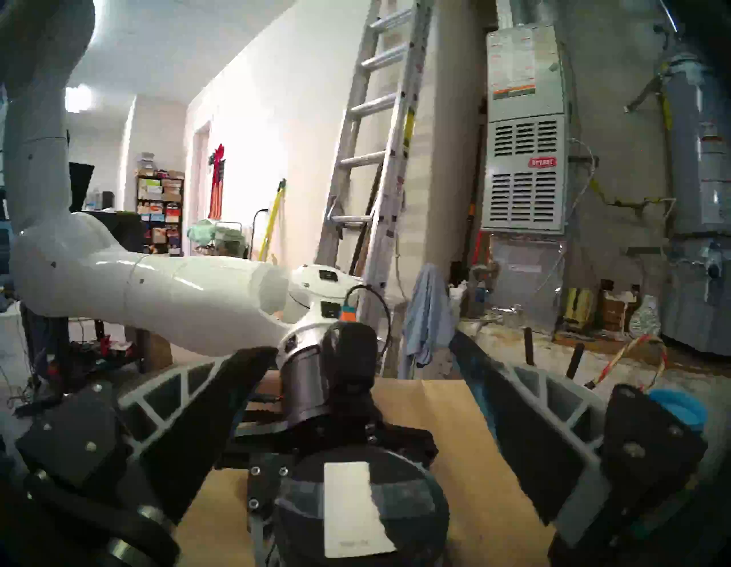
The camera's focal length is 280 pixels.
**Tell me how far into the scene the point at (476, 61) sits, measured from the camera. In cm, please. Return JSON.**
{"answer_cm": 167.1}

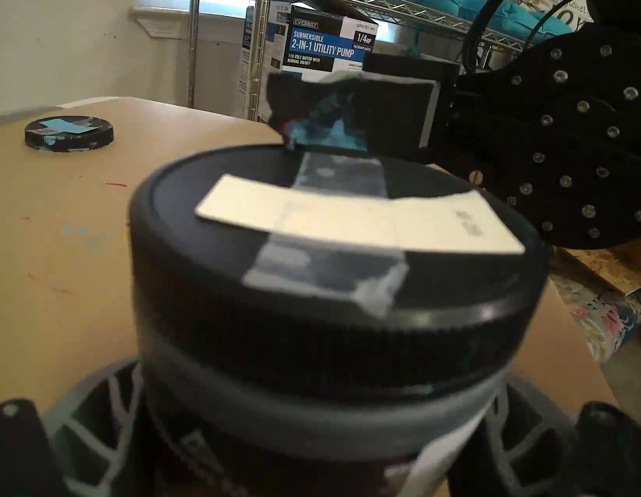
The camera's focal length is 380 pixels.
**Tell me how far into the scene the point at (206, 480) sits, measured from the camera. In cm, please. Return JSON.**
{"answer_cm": 6.2}

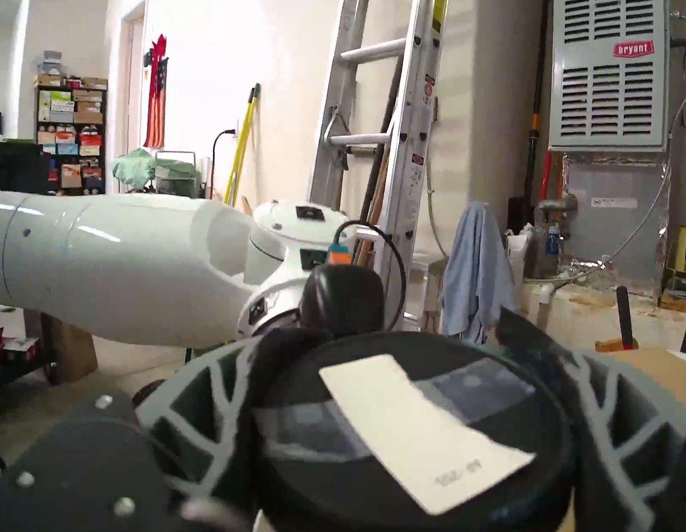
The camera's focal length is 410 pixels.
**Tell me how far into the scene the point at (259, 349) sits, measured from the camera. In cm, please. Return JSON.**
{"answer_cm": 10.4}

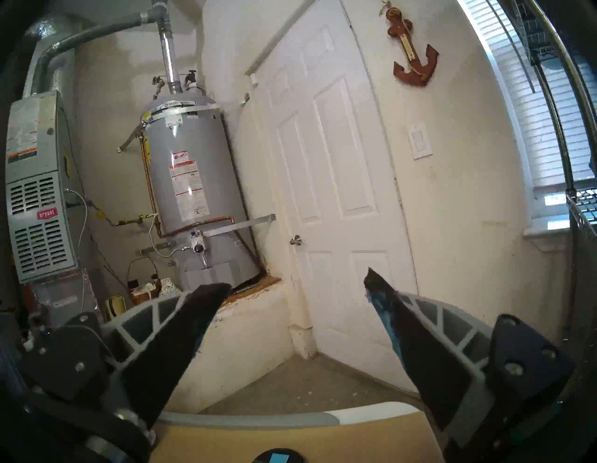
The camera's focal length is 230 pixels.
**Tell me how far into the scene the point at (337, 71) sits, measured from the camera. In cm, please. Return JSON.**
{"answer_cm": 96.3}

